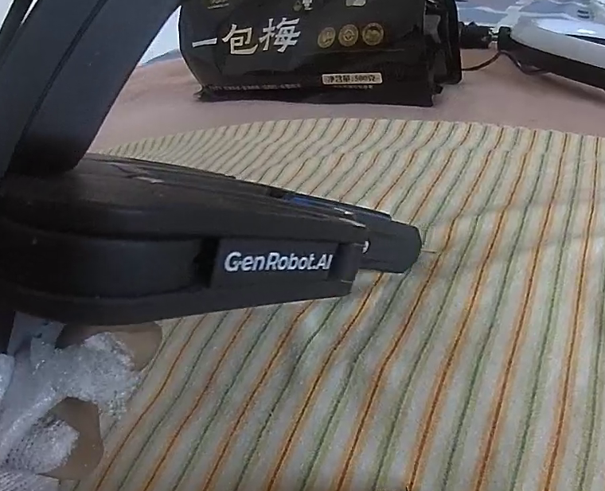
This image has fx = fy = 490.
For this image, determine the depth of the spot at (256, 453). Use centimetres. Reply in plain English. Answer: It's about 13 cm away.
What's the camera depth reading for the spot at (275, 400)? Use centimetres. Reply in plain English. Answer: 15 cm, roughly.
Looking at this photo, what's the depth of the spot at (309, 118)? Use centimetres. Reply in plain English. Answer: Roughly 34 cm.
